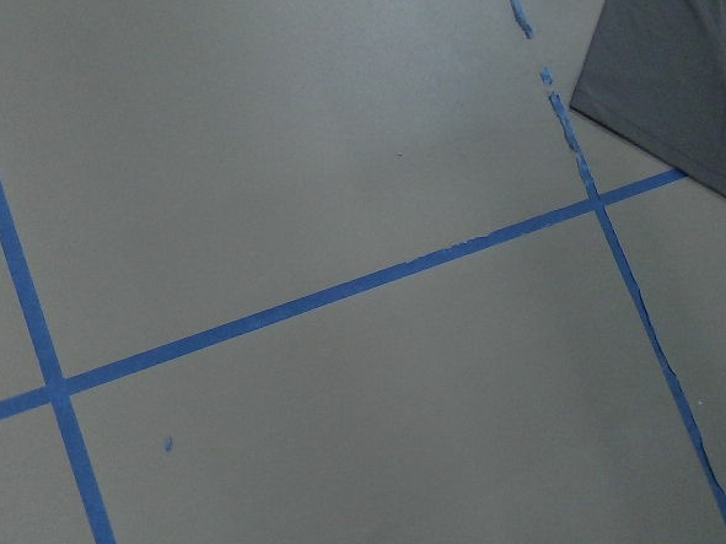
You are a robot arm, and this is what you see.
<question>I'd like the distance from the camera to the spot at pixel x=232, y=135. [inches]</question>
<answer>Around 15.3 in.</answer>
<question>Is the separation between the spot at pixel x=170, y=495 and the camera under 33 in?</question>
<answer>Yep.</answer>
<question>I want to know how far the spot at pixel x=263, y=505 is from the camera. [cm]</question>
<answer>Around 34.9 cm.</answer>
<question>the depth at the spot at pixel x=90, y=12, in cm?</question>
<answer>Around 38.2 cm.</answer>
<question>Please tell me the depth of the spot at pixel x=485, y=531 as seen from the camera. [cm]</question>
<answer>Around 38.1 cm.</answer>
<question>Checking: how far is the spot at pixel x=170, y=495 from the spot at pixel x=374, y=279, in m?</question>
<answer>Around 0.187 m.</answer>
